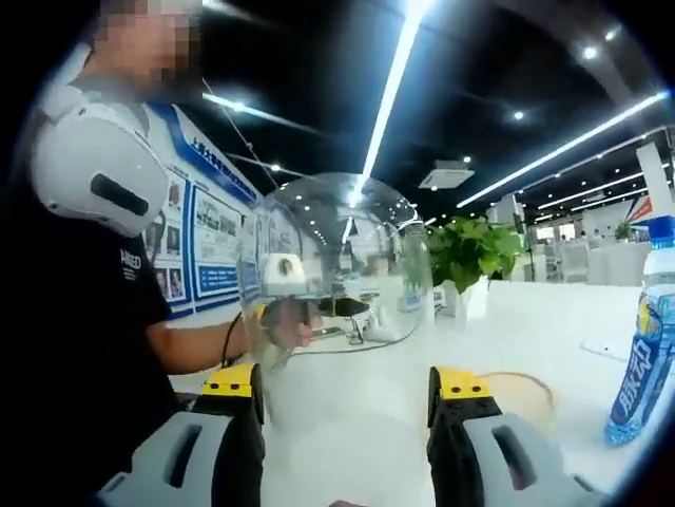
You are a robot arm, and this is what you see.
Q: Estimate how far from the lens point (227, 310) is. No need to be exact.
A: 2.2 m
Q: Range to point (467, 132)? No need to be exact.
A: 2.6 m
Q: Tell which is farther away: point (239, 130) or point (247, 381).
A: point (239, 130)
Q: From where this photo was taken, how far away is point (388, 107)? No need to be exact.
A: 1.9 m
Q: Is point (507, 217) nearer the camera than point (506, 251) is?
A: no
